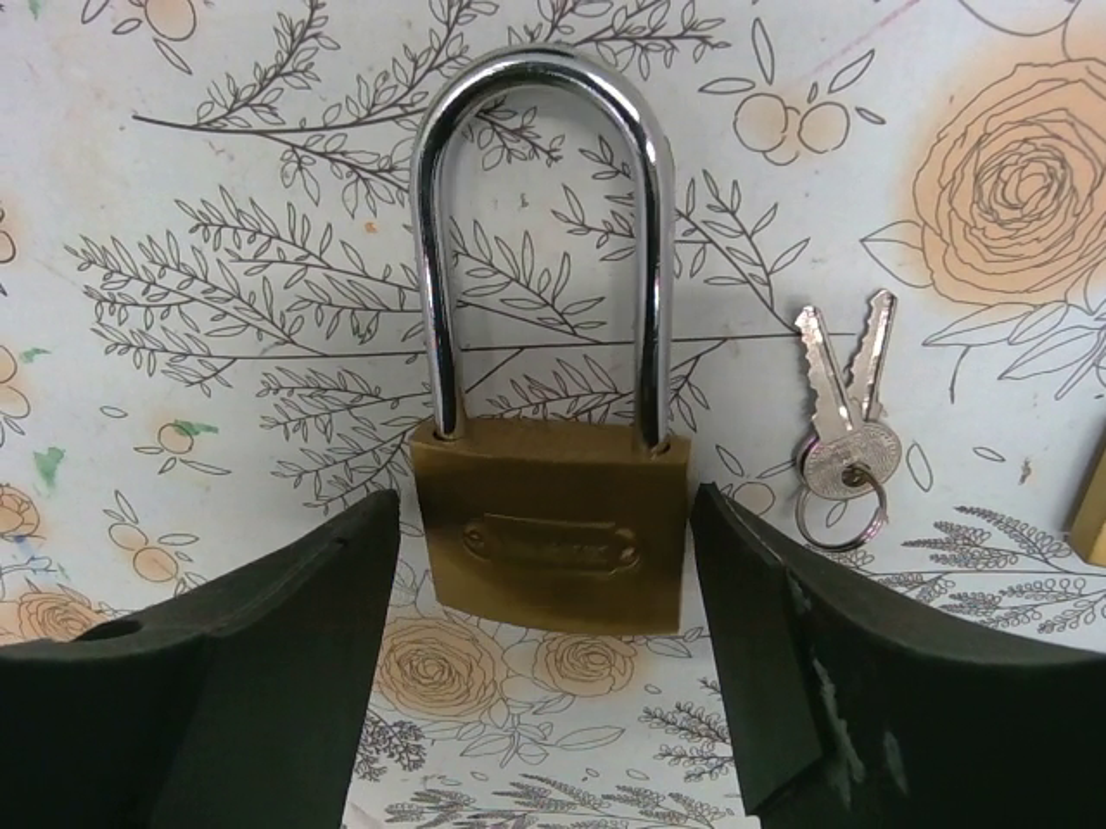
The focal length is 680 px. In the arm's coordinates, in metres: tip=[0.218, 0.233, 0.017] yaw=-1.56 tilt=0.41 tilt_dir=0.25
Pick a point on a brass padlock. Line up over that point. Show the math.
Brass padlock: at (555, 518)
Going straight down, the gripper lands at: (547, 509)
Offset right in the image: about 0.003 m
Offset up in the image: about 0.005 m
Image right, in the arm's axes = (cos(yaw), sin(yaw)) = (cos(-1.56), sin(-1.56)) = (0.011, -1.000)
Image up, in the arm's axes = (-sin(yaw), cos(yaw)) = (1.000, 0.011)
Move = offset right * image right + offset up * image up = 0.003 * (0.011, -1.000) + 0.005 * (1.000, 0.011) = (0.005, -0.003) m
Goal = tip + move = (0.218, 0.233) + (0.005, -0.003) = (0.223, 0.230) m
Length of the move = sqrt(0.005^2 + (-0.003)^2) = 0.006 m
Lined up to begin with (within 0.02 m)? 0.006 < 0.02, so yes
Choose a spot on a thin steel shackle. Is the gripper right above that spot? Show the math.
Thin steel shackle: at (512, 68)
Going straight down, the gripper lands at: (547, 509)
Offset right in the image: about -0.005 m
Offset up in the image: about 0.087 m
Image right, in the arm's axes = (cos(yaw), sin(yaw)) = (cos(-1.56), sin(-1.56)) = (0.011, -1.000)
Image up, in the arm's axes = (-sin(yaw), cos(yaw)) = (1.000, 0.011)
Move = offset right * image right + offset up * image up = -0.005 * (0.011, -1.000) + 0.087 * (1.000, 0.011) = (0.087, 0.006) m
Goal = tip + move = (0.218, 0.233) + (0.087, 0.006) = (0.305, 0.239) m
Length of the move = sqrt(0.087^2 + 0.006^2) = 0.087 m
Lined up (within 0.02 m)? 0.087 >= 0.02, so no
